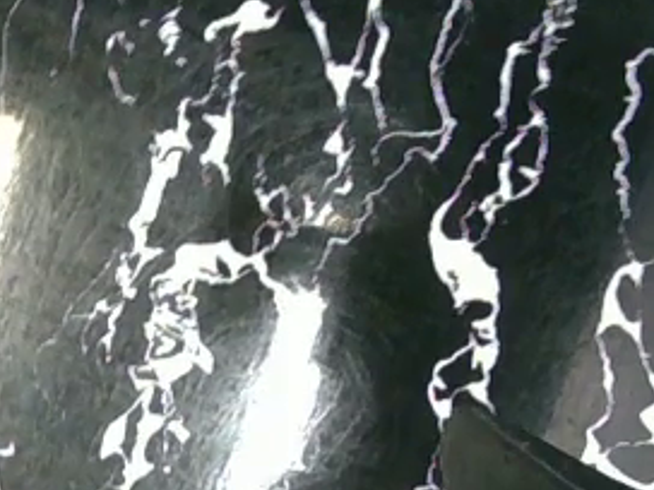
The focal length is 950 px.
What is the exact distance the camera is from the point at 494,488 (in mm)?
129

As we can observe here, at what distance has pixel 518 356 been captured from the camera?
0.301 metres

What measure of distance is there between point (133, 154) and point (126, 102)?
0.017m

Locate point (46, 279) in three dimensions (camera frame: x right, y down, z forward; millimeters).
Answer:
(-95, 12, 311)

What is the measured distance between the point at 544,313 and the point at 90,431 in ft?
0.502

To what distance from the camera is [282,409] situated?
0.307 m

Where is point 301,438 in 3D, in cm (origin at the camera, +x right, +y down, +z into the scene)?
(-0.9, 6.3, 30.8)

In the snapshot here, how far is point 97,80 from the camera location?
0.306m

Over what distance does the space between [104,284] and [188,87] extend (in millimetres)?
71

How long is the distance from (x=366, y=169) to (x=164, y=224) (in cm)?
6.7

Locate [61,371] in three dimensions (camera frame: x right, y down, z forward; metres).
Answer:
(-0.091, 0.043, 0.313)

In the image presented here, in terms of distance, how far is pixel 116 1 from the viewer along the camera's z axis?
0.304 m

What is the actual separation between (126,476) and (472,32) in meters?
0.182

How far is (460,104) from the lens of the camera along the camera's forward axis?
0.298 meters

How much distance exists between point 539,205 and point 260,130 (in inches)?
3.47

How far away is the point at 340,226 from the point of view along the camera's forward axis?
303 millimetres

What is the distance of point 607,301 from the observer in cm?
29.8

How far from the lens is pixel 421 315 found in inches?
11.90
